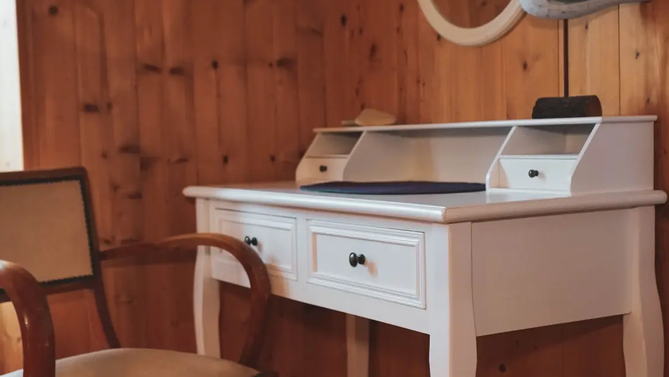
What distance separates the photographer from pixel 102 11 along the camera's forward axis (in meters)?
2.40

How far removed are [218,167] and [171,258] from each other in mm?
267

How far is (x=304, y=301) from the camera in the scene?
6.60 ft

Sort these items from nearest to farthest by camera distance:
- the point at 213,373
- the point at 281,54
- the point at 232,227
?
the point at 213,373, the point at 232,227, the point at 281,54

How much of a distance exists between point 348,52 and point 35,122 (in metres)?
0.86

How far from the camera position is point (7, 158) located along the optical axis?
2365 mm

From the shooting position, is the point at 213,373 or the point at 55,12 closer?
the point at 213,373

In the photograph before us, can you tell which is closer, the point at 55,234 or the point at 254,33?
the point at 55,234

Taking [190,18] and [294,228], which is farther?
[190,18]

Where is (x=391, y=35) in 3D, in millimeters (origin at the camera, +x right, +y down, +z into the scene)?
(142, -385, 2500)

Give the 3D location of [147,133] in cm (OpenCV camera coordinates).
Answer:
(-47, -14, 246)

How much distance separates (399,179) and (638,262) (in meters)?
0.71

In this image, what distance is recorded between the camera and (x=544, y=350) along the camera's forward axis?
2091 mm

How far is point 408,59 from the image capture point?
2440mm

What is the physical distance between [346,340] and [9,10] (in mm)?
1214

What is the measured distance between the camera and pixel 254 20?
2.61 metres

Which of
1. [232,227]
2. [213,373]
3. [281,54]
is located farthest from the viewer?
[281,54]

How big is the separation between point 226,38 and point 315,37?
27cm

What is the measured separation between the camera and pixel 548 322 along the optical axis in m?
1.70

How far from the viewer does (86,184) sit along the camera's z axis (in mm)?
2169

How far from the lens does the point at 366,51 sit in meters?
2.60

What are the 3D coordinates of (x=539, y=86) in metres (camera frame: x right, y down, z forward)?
(0.42, -0.21, 2.06)

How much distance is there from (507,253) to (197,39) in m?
1.20
